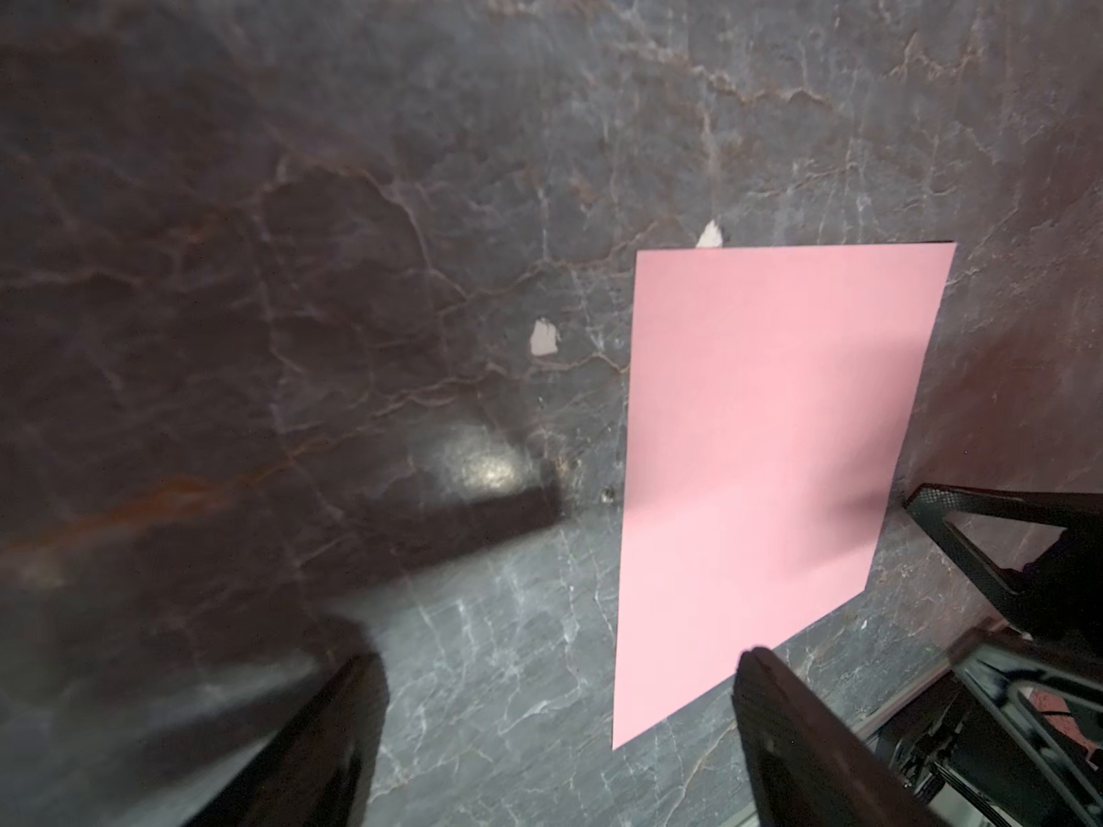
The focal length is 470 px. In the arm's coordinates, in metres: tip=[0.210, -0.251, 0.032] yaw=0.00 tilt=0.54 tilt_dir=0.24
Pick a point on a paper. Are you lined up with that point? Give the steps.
Paper: at (780, 342)
Where the gripper would land: (514, 600)
Error right in the picture ≈ 0.087 m
Error up in the picture ≈ 0.051 m
Picture right, in the arm's axes = (cos(yaw), sin(yaw)) = (cos(0.00), sin(0.00)) = (1.000, 0.000)
Picture up, in the arm's axes = (-sin(yaw), cos(yaw)) = (0.000, 1.000)
Move = error right × picture right + error up × picture up = 0.087 × (1.000, 0.000) + 0.051 × (0.000, 1.000) = (0.087, 0.051) m
New position = tip + move = (0.210, -0.251) + (0.087, 0.051) = (0.297, -0.200) m
Distance to move = √(0.087² + 0.051²) = 0.101 m
Lined up (within 0.02 m)? 0.101 ≥ 0.02, so no
